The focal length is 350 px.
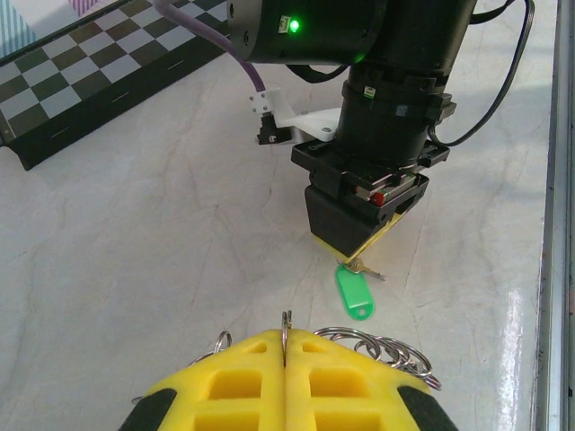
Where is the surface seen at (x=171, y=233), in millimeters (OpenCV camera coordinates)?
(-106, 16, 336)

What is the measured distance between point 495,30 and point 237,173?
0.364 meters

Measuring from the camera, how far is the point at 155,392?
63 millimetres

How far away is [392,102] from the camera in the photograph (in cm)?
19.0

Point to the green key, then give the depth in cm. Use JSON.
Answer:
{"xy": [352, 291], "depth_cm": 27.8}

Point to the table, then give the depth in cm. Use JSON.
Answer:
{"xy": [136, 252], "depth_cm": 33.0}

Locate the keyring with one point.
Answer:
[382,345]

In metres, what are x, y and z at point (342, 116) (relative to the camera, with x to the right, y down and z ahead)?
(0.037, -0.062, 0.217)

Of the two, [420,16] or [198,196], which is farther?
[198,196]

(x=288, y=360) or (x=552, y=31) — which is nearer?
(x=288, y=360)

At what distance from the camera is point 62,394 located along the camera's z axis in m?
0.271

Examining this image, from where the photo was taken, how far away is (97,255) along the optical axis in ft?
1.100

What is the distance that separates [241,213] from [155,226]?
85 mm

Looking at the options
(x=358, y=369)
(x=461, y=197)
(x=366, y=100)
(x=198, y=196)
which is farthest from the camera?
(x=198, y=196)

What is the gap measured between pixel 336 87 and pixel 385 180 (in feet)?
0.808

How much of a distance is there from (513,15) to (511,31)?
0.034 metres

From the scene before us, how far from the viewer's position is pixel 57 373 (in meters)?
0.281

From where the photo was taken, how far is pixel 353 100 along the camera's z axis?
20.5cm

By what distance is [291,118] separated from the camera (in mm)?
258

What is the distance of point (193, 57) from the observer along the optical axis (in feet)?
1.486
